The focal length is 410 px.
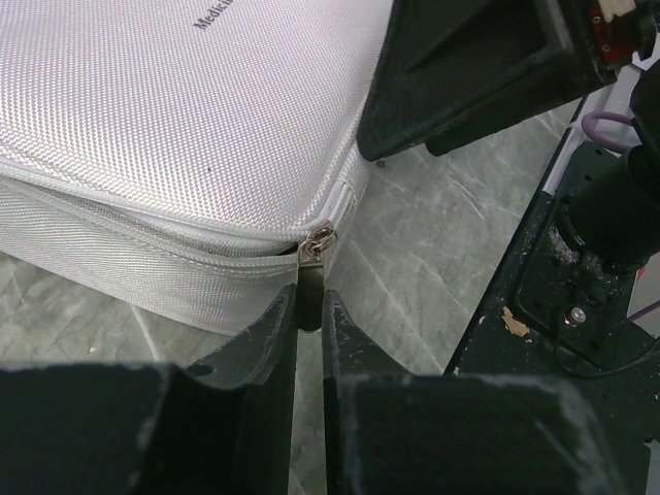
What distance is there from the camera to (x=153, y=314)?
201 millimetres

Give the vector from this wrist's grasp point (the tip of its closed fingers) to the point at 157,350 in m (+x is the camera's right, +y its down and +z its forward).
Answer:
(-0.076, 0.030, 0.044)

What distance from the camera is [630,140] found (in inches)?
14.46

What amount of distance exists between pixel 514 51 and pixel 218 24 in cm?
13.0

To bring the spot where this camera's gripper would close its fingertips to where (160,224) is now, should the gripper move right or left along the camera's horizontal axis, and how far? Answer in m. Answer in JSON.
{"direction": "left", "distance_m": 0.049}

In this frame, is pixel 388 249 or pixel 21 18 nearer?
pixel 21 18

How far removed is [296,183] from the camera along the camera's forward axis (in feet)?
0.47

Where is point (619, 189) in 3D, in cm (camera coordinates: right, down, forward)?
(17.7, -3.7, 24.4)

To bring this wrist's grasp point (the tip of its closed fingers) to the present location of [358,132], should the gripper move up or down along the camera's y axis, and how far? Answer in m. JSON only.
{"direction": "up", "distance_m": 0.064}

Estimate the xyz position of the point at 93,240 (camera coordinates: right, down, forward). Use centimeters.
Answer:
(-9.0, -0.4, 15.2)

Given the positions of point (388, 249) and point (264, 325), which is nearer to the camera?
point (264, 325)

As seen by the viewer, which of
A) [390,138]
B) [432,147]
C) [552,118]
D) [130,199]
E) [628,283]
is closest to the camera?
[130,199]

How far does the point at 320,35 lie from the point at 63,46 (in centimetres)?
10.8

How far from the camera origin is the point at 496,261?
26.7 centimetres

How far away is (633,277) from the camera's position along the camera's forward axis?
27.6cm

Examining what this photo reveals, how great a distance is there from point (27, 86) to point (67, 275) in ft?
0.29

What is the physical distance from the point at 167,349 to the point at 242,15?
0.533ft

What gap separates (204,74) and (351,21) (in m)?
0.09

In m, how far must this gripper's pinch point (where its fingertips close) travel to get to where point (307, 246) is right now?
0.02

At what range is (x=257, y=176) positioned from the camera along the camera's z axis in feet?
0.46

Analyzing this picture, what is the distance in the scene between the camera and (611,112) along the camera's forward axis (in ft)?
1.25

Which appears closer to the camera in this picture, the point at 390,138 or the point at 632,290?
the point at 390,138

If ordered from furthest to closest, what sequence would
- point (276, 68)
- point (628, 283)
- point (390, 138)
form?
point (628, 283) → point (276, 68) → point (390, 138)

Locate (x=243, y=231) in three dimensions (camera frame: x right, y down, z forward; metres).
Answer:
(-0.028, -0.006, 0.132)

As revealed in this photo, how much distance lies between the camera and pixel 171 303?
17.7 centimetres

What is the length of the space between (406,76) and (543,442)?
0.13 meters

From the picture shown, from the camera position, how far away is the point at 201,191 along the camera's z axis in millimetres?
134
